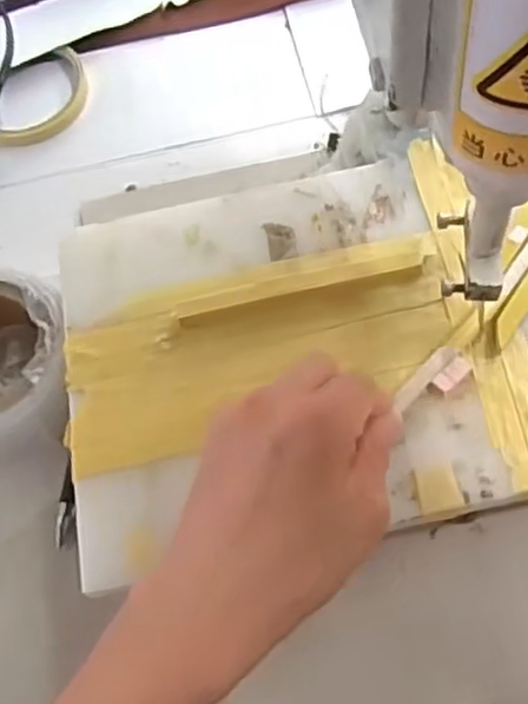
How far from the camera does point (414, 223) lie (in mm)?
418

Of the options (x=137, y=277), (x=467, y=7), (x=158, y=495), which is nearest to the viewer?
(x=467, y=7)

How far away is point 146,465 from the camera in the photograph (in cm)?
38.5

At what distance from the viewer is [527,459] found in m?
0.36

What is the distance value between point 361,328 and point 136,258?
0.426ft

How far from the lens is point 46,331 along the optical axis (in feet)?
1.43

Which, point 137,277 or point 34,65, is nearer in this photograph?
point 137,277

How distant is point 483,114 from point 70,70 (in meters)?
0.41

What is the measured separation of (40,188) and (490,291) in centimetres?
32.4

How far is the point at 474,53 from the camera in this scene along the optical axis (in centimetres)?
21.9

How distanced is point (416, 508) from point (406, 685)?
9.6cm

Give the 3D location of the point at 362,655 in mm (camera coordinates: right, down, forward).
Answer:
(51, 153, 395)

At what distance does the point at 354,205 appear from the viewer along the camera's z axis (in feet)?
1.39

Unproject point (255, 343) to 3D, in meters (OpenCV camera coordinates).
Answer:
(-0.004, -0.004, 0.404)

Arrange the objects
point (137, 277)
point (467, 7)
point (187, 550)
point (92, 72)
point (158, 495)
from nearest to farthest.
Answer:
point (467, 7) → point (187, 550) → point (158, 495) → point (137, 277) → point (92, 72)

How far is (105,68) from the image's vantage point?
0.56m

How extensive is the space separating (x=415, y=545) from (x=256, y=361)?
0.429 feet

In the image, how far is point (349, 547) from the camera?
302 mm

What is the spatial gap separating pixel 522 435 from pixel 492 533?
0.244 ft

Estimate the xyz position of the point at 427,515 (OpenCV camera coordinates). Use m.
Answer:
(0.077, 0.076, 0.359)

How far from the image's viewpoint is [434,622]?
1.300 feet

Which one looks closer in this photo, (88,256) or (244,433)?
(244,433)

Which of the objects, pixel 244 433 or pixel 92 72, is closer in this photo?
pixel 244 433
